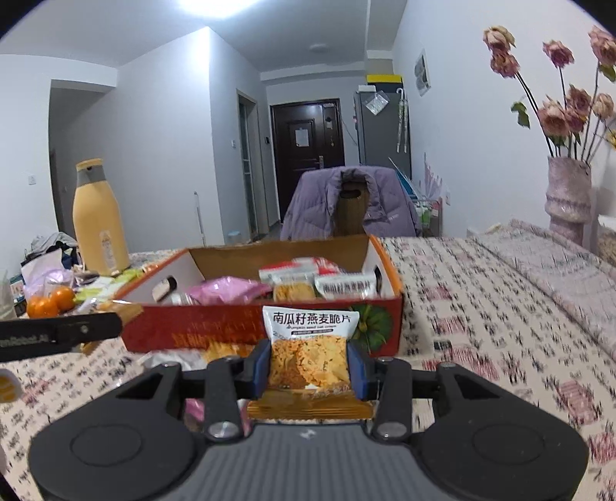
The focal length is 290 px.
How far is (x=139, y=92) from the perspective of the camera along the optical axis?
7.628 feet

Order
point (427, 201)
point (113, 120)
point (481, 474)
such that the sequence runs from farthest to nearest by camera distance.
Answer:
point (113, 120)
point (427, 201)
point (481, 474)

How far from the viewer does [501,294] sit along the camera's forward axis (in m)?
0.366

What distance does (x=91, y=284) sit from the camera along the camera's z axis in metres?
0.482

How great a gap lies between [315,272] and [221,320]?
110 mm

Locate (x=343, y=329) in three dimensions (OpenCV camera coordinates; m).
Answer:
(0.019, 0.028, 0.157)

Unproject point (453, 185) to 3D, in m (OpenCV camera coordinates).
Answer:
(0.924, -0.593, 1.594)

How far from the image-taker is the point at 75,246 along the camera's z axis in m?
1.916

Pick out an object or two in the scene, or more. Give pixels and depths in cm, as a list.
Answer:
- similar crisp packet (308, 347): 14.0 cm
- box (239, 328): 26.9 cm

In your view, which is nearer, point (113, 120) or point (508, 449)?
point (508, 449)

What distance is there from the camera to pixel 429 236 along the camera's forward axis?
1.943m

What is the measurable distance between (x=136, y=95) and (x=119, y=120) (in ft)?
1.240

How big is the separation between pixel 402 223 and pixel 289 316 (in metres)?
1.123

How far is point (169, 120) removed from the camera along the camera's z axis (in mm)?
2440

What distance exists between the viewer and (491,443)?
4.4cm

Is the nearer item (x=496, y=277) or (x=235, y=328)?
(x=235, y=328)

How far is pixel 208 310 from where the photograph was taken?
0.262 m

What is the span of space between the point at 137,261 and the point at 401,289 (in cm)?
75.7
